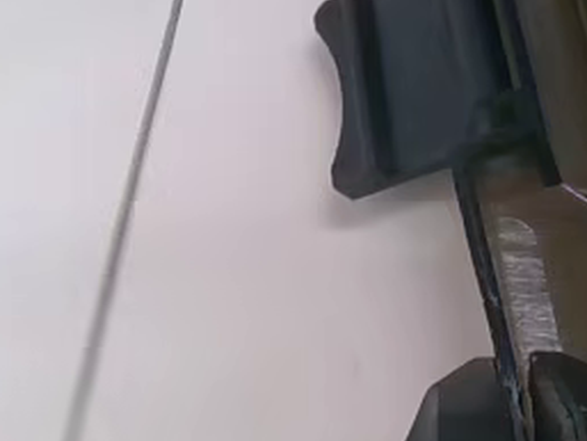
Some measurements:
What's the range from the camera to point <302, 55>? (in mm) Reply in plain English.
Point <302, 55> has a depth from the camera of 158 millimeters.
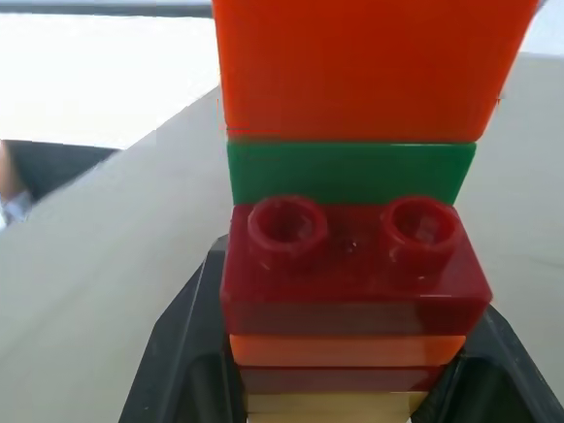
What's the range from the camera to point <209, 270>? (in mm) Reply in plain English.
Point <209, 270> has a depth from the camera of 71 millimeters.
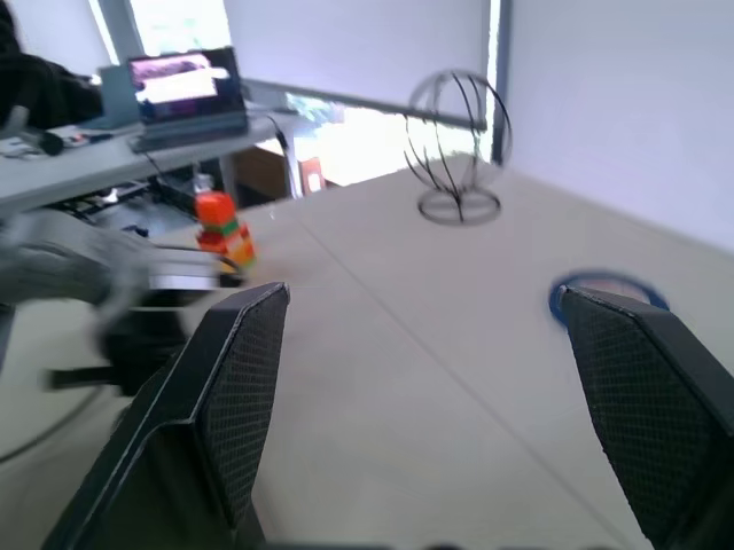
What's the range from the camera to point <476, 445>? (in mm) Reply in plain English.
Point <476, 445> has a depth from the camera of 349 millimeters.
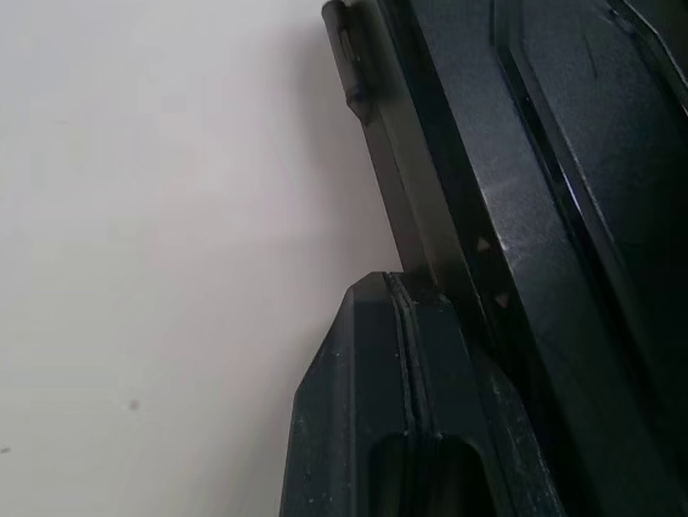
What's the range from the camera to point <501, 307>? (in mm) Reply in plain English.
Point <501, 307> has a depth from the camera of 73 millimeters.
